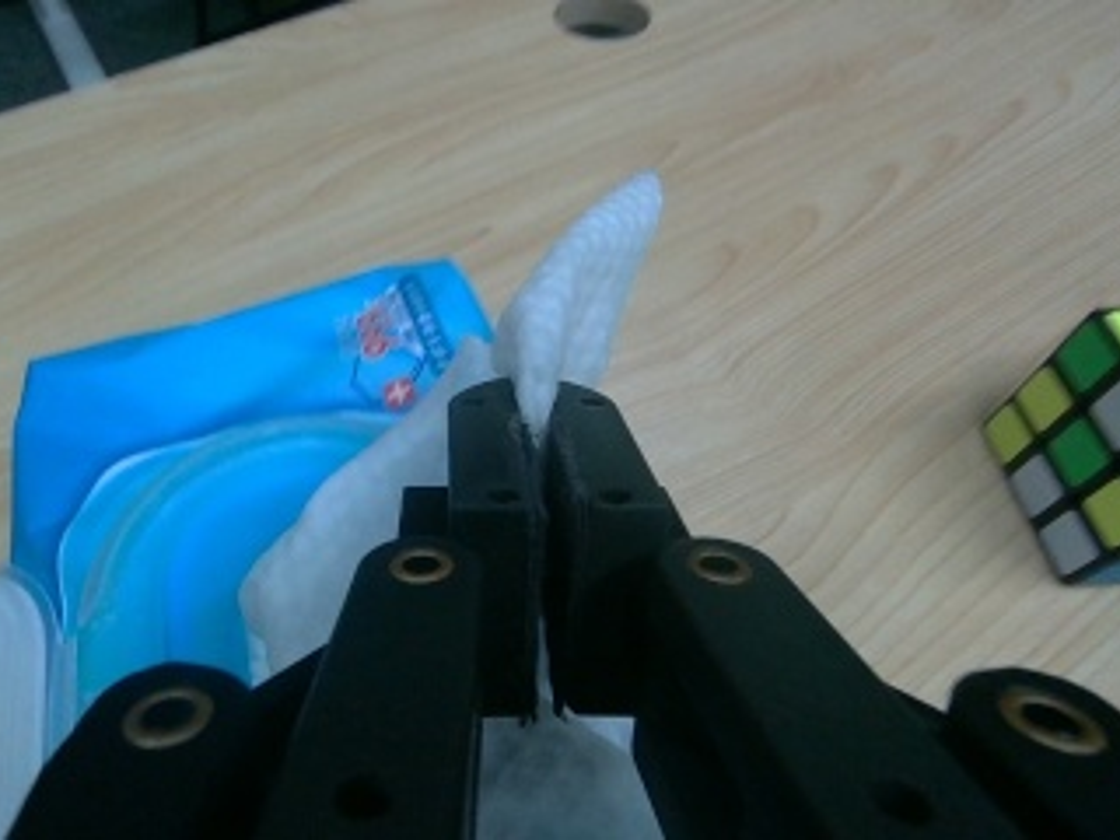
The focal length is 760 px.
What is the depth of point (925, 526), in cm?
22.5
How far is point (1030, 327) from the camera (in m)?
0.27
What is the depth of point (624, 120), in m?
0.34
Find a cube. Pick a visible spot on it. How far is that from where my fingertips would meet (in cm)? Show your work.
Where the fingertips would meet: at (519, 471), depth ≈ 11.4 cm
Cube: at (1090, 432), depth ≈ 20.1 cm
Forward = object depth - fingertip depth = 20.1 - 11.4 = 8.7 cm
Right of the fingertips ≈ 16.0 cm
Down from the fingertips ≈ -0.4 cm
Total distance = √(forward² + right² + down²) = √(8.7² + 16.0² + (-0.4)²) = 18.2 cm
